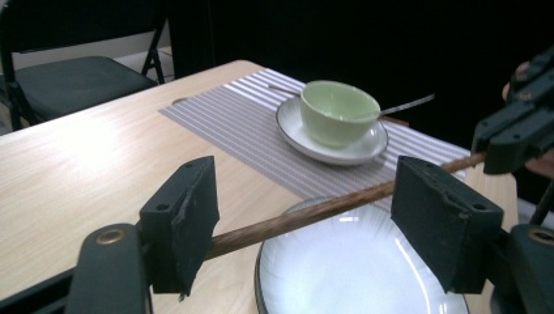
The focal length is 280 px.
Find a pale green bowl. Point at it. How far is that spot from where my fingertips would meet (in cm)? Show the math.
Where the fingertips would meet: pixel (301, 175), depth ~ 11.4 cm
Pale green bowl: pixel (339, 107), depth ~ 47.3 cm
Forward = object depth - fingertip depth = 47.3 - 11.4 = 35.9 cm
Right of the fingertips ~ 9.3 cm
Down from the fingertips ~ -8.9 cm
Distance = sqrt(forward**2 + right**2 + down**2) = sqrt(35.9**2 + 9.3**2 + (-8.9)**2) = 38.1 cm
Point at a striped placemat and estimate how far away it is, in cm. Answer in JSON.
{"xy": [228, 114], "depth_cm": 48.2}
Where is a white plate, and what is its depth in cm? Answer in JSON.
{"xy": [361, 152], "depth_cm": 43.5}
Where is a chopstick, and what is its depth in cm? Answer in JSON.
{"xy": [231, 241], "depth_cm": 9.2}
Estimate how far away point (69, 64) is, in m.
1.01
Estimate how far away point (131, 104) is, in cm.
46.4
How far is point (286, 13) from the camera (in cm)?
128.1
